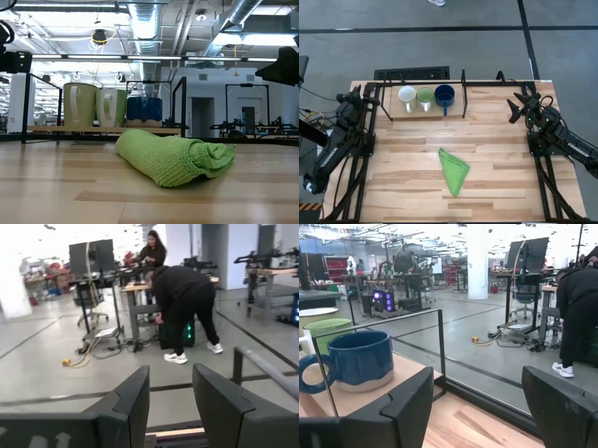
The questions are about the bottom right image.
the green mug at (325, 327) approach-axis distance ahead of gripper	28.5 cm.
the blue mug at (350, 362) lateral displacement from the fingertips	Left 18.9 cm.
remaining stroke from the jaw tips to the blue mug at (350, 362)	20.5 cm.
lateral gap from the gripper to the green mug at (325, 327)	Left 27.3 cm.
